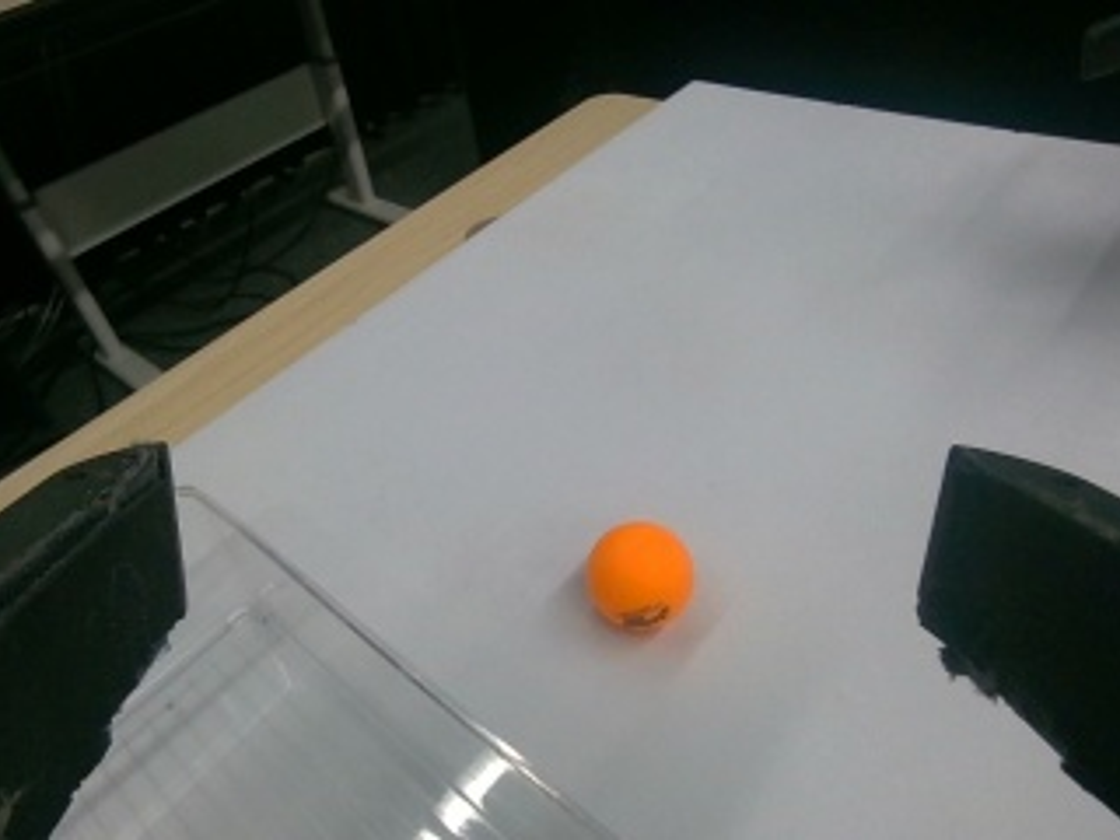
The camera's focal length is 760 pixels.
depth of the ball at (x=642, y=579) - 277 mm
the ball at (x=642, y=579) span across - 41 mm
